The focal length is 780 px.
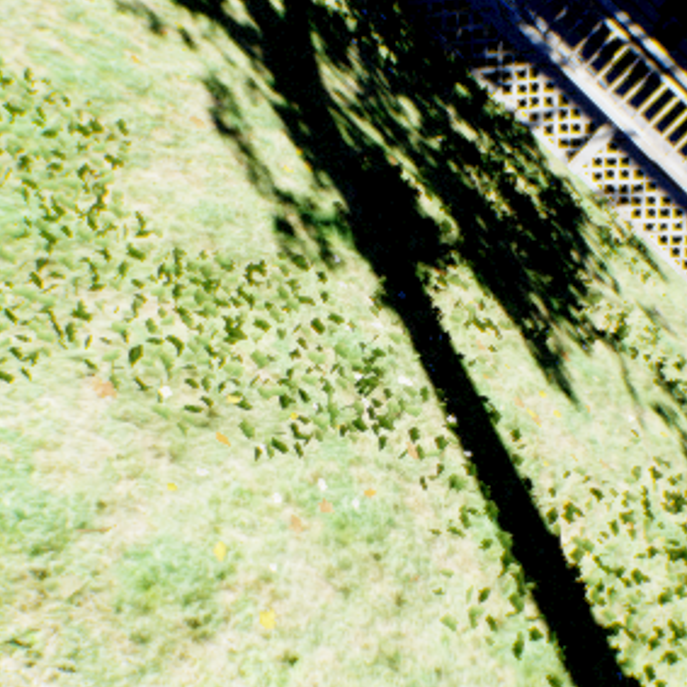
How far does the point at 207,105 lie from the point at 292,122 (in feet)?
3.41

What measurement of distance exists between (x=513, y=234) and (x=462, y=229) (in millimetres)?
1130

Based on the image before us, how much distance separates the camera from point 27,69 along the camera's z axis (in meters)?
5.50

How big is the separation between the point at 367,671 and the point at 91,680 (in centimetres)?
145

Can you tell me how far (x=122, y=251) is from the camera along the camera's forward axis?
194 inches

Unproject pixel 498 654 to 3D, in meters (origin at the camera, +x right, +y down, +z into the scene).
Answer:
(0.95, 1.90, 4.55)

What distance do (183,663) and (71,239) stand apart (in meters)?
2.61

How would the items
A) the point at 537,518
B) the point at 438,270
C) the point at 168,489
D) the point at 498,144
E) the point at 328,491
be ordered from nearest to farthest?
1. the point at 168,489
2. the point at 328,491
3. the point at 537,518
4. the point at 438,270
5. the point at 498,144

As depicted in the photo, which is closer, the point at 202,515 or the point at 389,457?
the point at 202,515

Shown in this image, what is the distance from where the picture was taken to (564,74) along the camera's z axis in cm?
1227

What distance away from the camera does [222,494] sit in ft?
13.5

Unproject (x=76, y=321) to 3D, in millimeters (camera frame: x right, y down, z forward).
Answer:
(-1433, -99, 4254)

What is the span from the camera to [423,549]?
4766 mm

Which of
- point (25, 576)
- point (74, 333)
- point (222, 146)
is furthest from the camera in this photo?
point (222, 146)

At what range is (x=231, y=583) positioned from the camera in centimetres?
378

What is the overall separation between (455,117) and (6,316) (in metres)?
8.03

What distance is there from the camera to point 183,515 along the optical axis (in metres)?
3.88

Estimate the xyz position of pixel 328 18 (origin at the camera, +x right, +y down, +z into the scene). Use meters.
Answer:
(-0.17, -4.01, 10.08)

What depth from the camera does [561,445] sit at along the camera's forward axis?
671cm

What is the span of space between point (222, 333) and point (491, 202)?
17.8 feet

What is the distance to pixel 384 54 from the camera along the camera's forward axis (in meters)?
10.7

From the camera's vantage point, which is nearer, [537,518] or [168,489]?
[168,489]

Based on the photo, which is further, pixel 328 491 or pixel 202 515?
pixel 328 491
